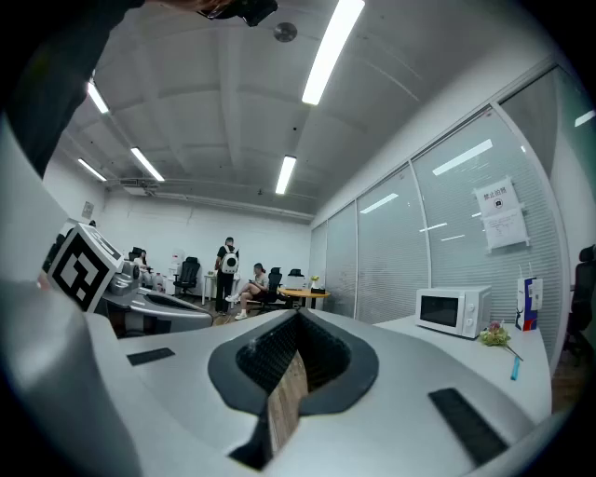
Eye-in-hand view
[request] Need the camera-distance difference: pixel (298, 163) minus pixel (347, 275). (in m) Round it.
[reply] 0.9
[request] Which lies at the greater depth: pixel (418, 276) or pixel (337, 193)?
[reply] pixel (337, 193)
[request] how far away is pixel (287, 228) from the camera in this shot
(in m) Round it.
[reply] 4.1
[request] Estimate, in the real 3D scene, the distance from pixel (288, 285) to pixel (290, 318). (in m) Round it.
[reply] 2.4
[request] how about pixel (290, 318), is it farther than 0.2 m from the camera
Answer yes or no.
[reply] No
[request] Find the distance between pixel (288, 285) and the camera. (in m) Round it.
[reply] 2.4
